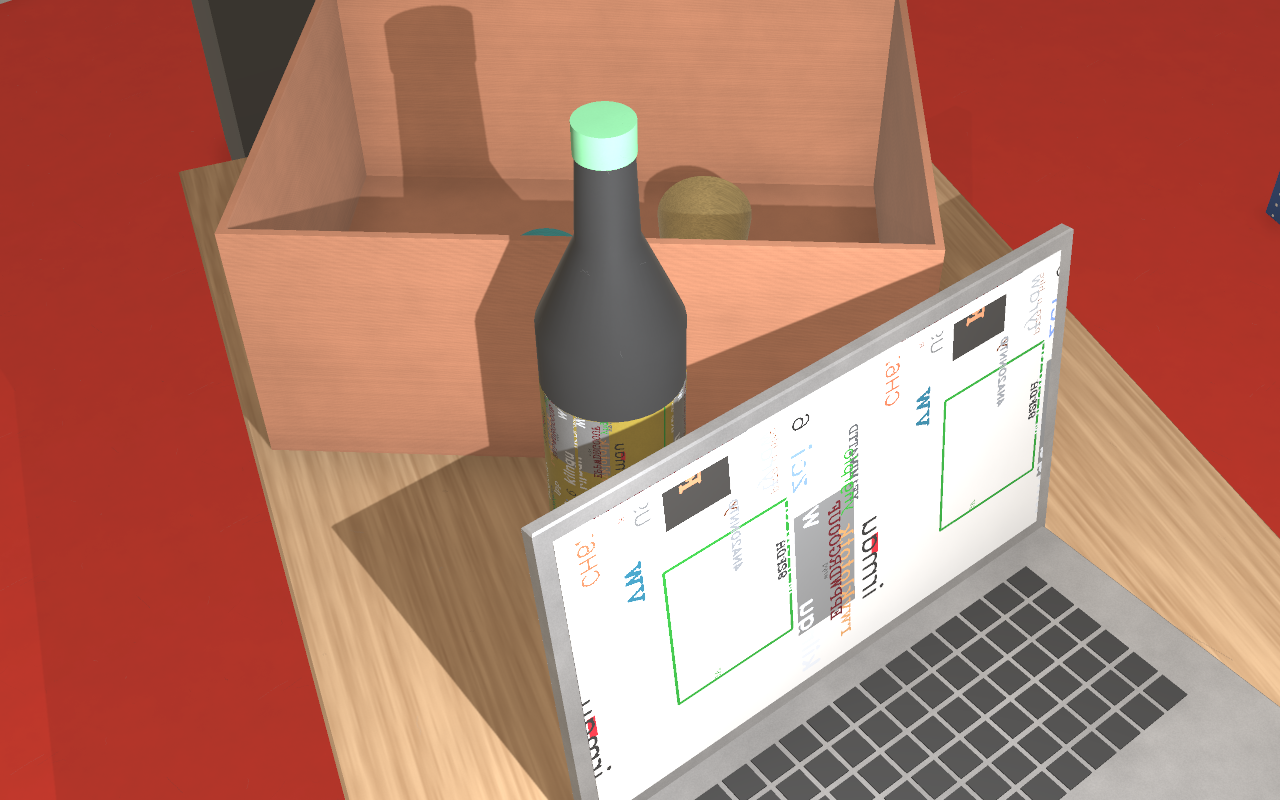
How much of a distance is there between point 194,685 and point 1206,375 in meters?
1.552

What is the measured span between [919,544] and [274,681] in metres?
1.294

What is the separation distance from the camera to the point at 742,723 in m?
0.754

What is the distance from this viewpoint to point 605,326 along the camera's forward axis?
0.696 meters

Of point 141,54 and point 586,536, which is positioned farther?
point 141,54

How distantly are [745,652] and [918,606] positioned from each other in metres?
0.133

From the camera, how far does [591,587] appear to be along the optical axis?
2.069 ft

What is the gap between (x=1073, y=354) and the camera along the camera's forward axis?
3.228ft

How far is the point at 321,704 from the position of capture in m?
0.791

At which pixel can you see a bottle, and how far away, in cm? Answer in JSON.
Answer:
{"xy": [607, 322], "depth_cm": 69.6}

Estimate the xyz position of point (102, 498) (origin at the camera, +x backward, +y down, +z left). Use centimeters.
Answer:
(-211.9, 14.2, 77.4)

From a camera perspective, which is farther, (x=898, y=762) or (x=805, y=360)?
(x=805, y=360)

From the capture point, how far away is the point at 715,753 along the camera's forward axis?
750 mm

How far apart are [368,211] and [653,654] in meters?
0.542

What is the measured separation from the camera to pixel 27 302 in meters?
2.443

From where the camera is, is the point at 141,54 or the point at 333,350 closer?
the point at 333,350

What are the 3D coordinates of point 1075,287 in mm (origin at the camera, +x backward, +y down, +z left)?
(-2434, -186, -721)

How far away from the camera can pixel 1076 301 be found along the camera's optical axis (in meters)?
2.408
